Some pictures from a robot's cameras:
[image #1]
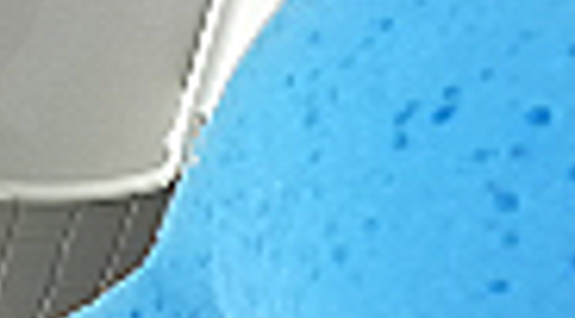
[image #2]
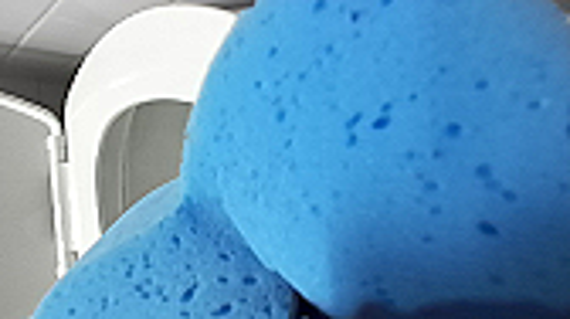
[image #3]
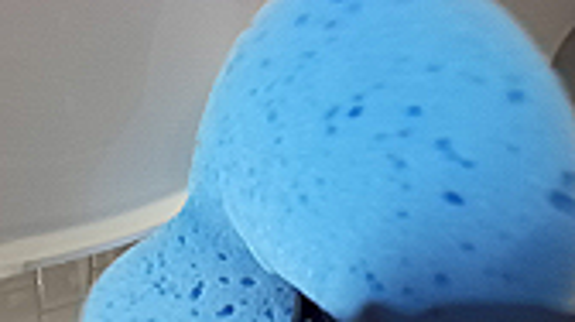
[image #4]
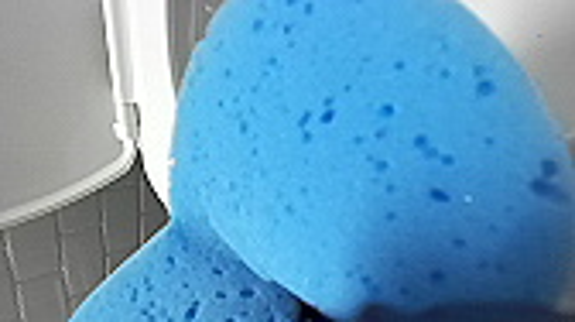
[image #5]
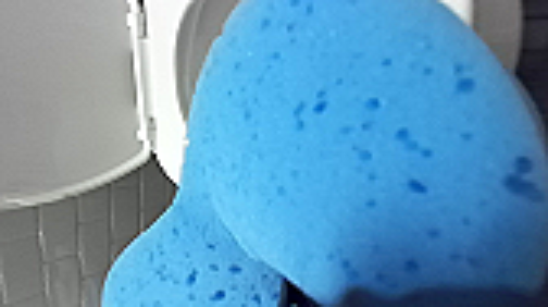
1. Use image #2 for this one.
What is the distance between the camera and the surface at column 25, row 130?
41.7 centimeters.
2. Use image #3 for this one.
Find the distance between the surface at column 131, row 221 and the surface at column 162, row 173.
3.7 centimeters.
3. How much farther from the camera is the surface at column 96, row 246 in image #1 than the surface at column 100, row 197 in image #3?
68.4 centimeters.
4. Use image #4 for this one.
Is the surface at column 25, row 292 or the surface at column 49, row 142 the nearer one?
The surface at column 49, row 142.
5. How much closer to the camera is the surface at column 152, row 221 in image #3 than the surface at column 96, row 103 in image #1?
30.0 centimeters.
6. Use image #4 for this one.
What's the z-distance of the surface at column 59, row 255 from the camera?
62.2 centimeters.
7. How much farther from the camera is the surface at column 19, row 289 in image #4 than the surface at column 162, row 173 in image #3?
38.7 centimeters.
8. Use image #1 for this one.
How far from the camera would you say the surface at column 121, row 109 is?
50.5 centimeters.
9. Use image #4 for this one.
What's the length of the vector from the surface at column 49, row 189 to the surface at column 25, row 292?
45.4 centimeters.
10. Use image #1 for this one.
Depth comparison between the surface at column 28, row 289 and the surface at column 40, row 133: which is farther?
The surface at column 28, row 289.
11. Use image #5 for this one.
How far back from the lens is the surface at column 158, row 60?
45.5 centimeters.
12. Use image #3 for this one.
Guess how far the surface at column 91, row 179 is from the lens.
18.0 centimeters.
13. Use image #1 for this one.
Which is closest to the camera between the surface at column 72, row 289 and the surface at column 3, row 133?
The surface at column 3, row 133.
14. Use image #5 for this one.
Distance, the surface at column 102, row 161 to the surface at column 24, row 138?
10.5 centimeters.
